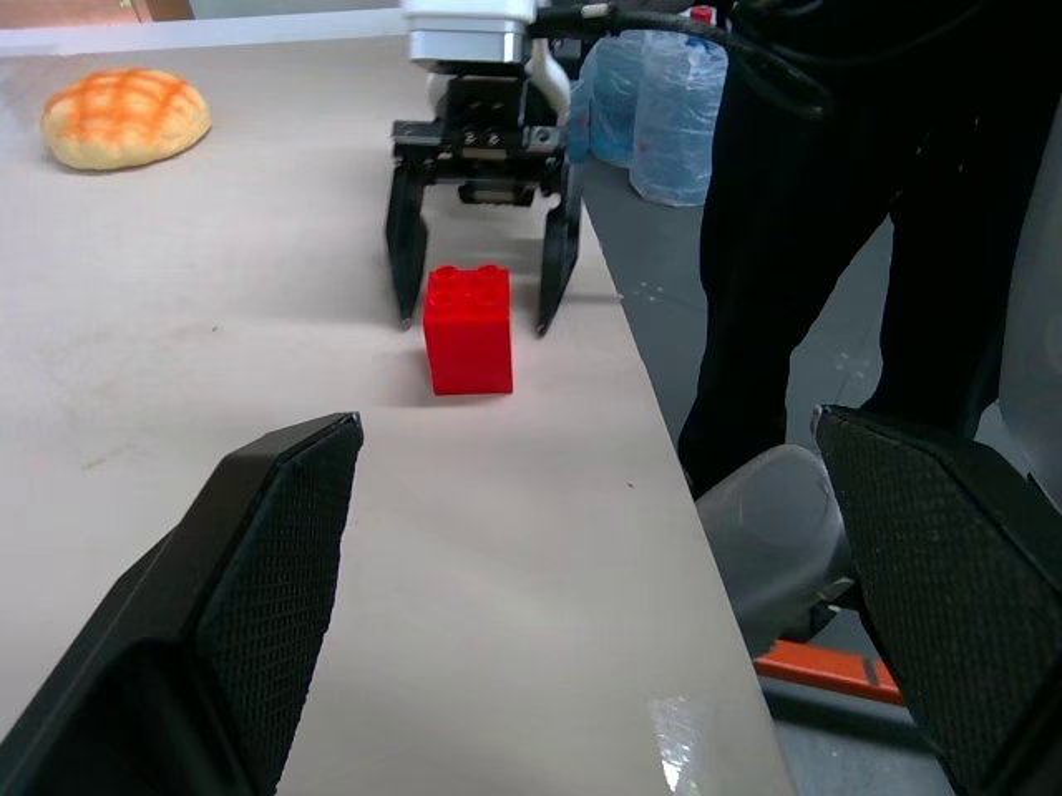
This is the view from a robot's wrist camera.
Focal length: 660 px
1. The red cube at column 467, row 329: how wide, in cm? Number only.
2.9
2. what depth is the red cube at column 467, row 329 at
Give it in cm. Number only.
22.2
